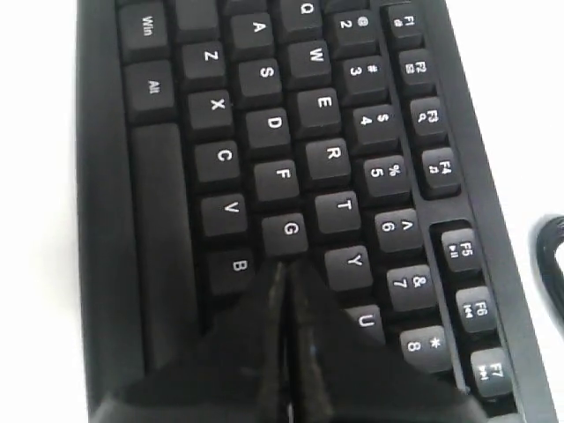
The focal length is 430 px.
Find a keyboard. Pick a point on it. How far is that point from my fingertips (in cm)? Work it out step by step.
Where the fingertips would meet: at (287, 315), depth: about 12.0 cm
Keyboard: at (253, 131), depth: about 15.1 cm
Forward = object depth - fingertip depth = 15.1 - 12.0 = 3.1 cm
Right of the fingertips: about -1.1 cm
Down from the fingertips: about -5.5 cm
Straight-line distance = sqrt(forward^2 + right^2 + down^2) = sqrt(3.1^2 + (-1.1)^2 + (-5.5)^2) = 6.4 cm
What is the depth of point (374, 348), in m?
0.073
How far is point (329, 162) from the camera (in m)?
0.150
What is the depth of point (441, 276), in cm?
14.5
